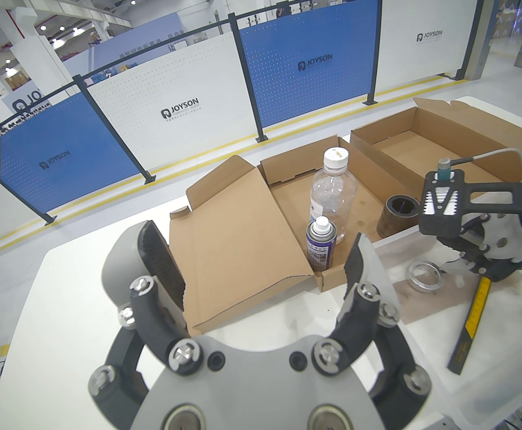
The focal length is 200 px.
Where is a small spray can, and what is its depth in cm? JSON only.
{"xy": [321, 233], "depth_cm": 27.5}
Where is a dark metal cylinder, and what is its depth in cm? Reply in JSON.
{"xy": [399, 215], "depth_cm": 29.9}
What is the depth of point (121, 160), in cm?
218.8
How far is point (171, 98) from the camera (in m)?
1.908
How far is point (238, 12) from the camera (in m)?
1.709
